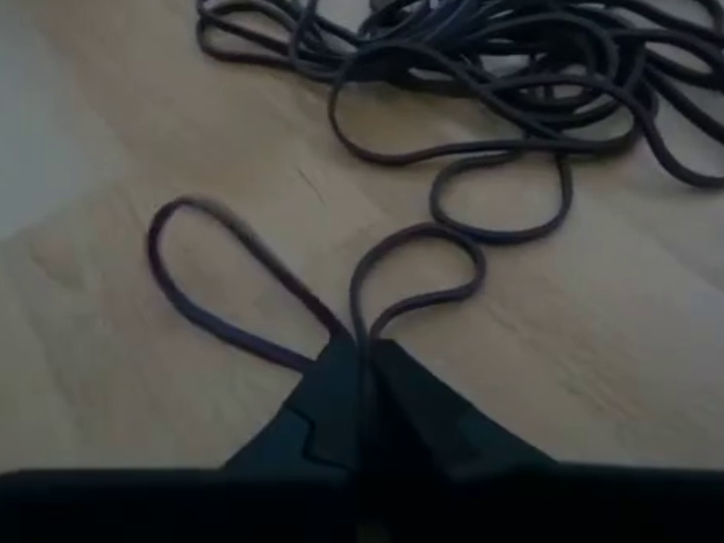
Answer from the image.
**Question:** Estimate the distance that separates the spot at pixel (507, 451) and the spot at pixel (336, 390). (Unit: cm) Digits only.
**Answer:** 2.7

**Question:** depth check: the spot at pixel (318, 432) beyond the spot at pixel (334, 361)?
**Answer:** no

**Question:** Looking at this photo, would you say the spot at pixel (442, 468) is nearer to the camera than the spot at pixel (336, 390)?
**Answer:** yes

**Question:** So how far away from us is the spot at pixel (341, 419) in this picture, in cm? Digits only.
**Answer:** 7.0

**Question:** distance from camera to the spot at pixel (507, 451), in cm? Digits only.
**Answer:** 6.3

